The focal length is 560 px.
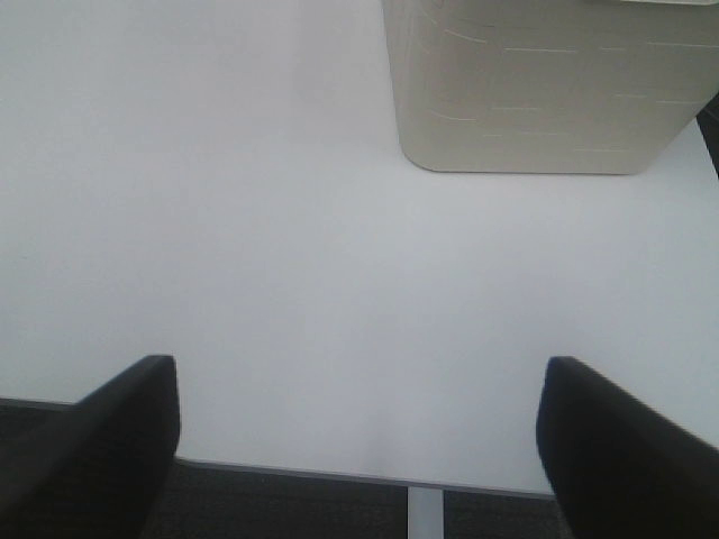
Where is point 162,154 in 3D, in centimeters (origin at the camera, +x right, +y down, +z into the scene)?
(-15.9, -7.7, 45.4)

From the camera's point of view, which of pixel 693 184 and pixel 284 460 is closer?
pixel 284 460

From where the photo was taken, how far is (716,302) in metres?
0.413

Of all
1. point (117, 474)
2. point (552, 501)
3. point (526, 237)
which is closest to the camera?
point (117, 474)

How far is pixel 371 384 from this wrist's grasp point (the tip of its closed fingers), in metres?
0.248

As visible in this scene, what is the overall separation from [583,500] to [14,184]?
45.4cm

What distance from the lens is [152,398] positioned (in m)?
0.104

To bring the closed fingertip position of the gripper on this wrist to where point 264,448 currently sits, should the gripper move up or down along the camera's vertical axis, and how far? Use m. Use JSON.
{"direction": "down", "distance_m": 0.087}

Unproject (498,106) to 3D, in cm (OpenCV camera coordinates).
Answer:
(9.5, -9.9, 38.7)

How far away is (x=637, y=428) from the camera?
0.088m

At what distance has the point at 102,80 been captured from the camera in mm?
495

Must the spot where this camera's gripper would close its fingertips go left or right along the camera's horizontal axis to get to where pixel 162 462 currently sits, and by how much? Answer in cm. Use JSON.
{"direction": "left", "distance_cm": 3.9}

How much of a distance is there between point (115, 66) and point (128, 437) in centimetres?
48.8

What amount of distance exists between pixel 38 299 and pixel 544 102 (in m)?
0.365

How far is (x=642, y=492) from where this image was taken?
83 millimetres

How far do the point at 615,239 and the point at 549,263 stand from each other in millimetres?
61

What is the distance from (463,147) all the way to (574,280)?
129 millimetres

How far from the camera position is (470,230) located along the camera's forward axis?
43.4cm

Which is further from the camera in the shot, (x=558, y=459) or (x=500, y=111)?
(x=500, y=111)

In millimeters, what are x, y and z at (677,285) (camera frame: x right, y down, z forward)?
(235, 26, 419)

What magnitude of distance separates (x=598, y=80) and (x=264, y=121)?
26.2 centimetres

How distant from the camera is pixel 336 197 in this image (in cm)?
44.2

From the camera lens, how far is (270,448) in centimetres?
33.6

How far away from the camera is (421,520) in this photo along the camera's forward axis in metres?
0.328

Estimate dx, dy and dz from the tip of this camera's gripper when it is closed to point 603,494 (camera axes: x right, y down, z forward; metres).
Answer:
(0.041, 0.010, -0.026)

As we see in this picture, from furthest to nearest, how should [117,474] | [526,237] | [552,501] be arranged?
[526,237]
[552,501]
[117,474]

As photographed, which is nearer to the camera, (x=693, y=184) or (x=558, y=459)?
(x=558, y=459)
